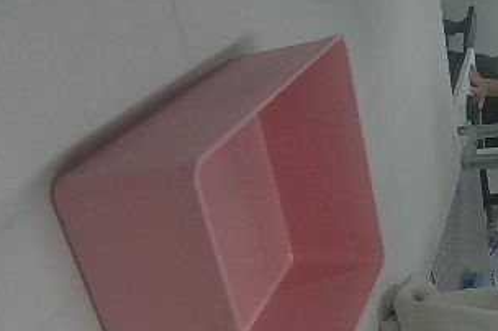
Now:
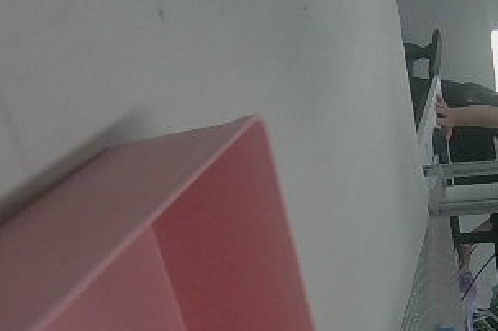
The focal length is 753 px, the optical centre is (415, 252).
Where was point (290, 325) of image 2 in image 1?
[358, 199]
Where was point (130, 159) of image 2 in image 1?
[255, 61]
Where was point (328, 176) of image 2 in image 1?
[378, 113]
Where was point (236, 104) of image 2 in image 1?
[313, 40]
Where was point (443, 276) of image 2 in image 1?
[472, 225]
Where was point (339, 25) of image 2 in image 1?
out of view
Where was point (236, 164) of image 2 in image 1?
[324, 72]
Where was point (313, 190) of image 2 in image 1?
[366, 122]
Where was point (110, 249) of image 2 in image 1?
[265, 98]
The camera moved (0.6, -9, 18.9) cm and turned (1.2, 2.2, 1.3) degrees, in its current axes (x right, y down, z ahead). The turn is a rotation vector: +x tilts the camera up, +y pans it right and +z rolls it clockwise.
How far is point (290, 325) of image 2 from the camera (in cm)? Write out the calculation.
Same point in image 1: (358, 199)
Lens distortion: small
Corrected for the turn = (358, 199) rotated by (-1.2, -2.2, -1.3) degrees = (328, 216)
Parallax in y = 216 - 325 = -109 px
Pixels from centre = 216 - 252 = -36 px
Depth = (focal length * move down - pixels from centre * move ahead) / parallax = (753 * (-9) - (-36) * 18.9) / (-109) = (-6777 - (-680.4)) / (-109) = -6096.6 / (-109) = 55.9 cm
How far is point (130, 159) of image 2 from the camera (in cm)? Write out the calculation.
Same point in image 1: (255, 61)
Lens distortion: small
Corrected for the turn = (255, 61) rotated by (-1.2, -2.2, -1.3) degrees = (221, 80)
Parallax in x = 221 - 130 = 91 px
Pixels from centre = 221 - 415 = -194 px
Depth = (focal length * move right - pixels from centre * move ahead) / parallax = (753 * 0.6 - (-194) * 18.9) / 91 = (451.8 - (-3666.6)) / 91 = 4118.4 / 91 = 45.3 cm
